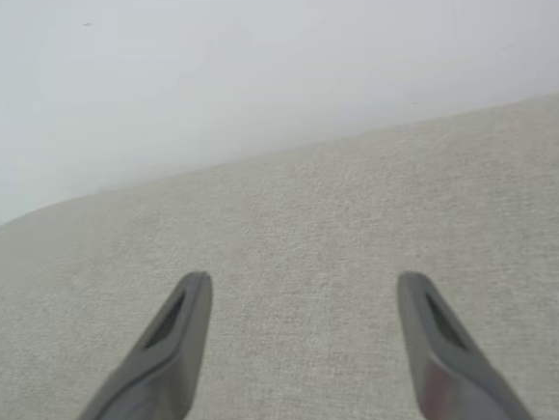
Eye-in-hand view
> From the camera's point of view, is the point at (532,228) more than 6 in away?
Yes.
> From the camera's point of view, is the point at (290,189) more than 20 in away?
No.
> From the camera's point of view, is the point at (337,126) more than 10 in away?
Yes.
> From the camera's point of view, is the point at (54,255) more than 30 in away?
No.
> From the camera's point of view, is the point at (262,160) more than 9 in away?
Yes.
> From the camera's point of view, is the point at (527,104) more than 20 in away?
No.
